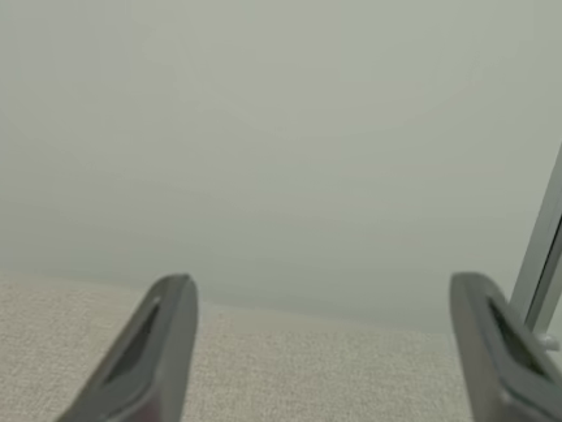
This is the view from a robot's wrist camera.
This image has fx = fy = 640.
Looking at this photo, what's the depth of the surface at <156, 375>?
approx. 80 mm
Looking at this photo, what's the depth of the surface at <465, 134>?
approx. 708 mm
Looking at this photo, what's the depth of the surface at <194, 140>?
approx. 720 mm
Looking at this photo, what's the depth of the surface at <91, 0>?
approx. 677 mm
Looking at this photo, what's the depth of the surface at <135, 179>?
approx. 736 mm
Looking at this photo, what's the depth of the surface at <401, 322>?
approx. 783 mm
